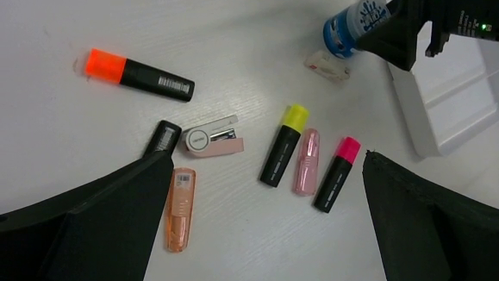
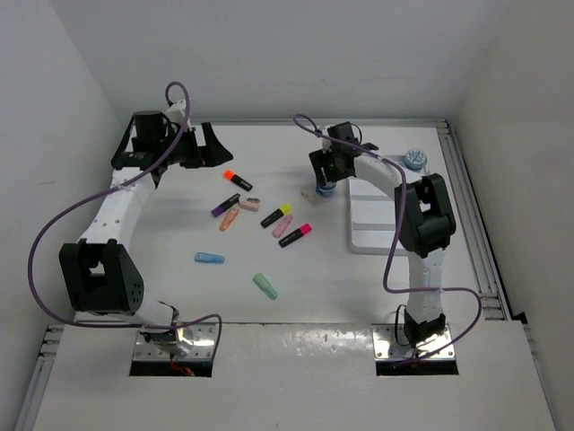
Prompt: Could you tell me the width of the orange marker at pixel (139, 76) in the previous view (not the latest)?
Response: about 1.0 inches

